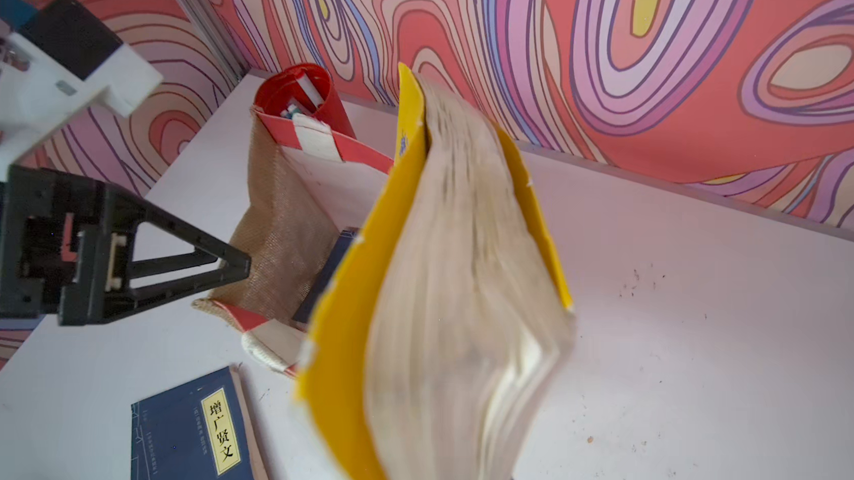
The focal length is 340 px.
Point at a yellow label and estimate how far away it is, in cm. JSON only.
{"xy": [217, 417], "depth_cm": 42.6}
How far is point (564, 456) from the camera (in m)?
0.41
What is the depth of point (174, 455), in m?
0.41
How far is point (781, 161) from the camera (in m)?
0.49
